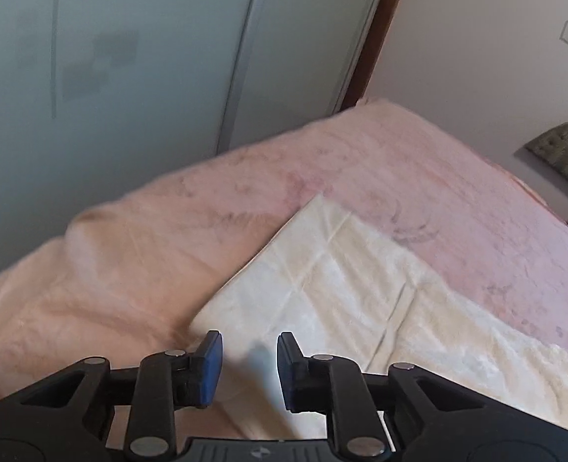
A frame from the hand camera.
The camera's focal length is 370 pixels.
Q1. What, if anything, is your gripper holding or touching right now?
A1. The gripper is over the cream cloth, but I can't tell whether it is touching or holding it.

Q2. Quick one: depth of the spot at pixel (397, 67), in inches?
A2. 55.6 inches

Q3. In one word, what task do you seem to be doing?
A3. Folding

Q4. camera to the plush pink blanket @ (115, 278) distance pls
(in inches)
A4. 8.9 inches

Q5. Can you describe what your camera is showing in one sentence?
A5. A cream-colored cloth lies partly folded on a bed with pinkish bedding, with bluish-grey panels behind it and dark gripper parts along the bottom edge.

Q6. How far does the camera sit from the spot at pixel (281, 415), in inches?
A6. 7.3 inches

